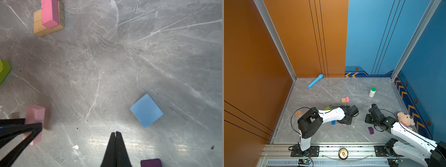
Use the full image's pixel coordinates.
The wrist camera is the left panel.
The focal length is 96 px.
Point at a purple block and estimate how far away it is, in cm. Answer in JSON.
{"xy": [151, 164], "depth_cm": 13.7}
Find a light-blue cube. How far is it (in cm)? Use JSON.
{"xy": [146, 110], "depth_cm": 12.0}
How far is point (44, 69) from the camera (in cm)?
21.8
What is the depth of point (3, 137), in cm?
12.0
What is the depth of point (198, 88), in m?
0.132
